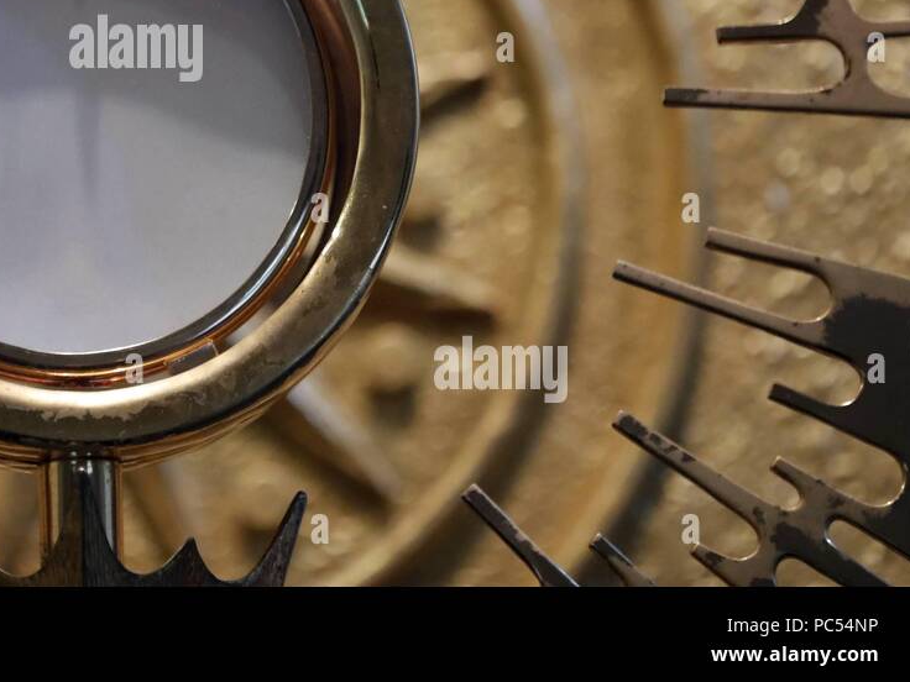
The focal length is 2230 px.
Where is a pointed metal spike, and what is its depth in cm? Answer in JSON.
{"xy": [715, 303], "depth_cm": 37.2}
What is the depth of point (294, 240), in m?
0.329
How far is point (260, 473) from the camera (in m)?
0.459
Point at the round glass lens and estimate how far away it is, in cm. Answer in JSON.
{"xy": [72, 108], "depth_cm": 33.4}
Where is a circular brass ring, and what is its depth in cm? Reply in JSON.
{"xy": [3, 377], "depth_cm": 32.1}
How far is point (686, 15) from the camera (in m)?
0.469
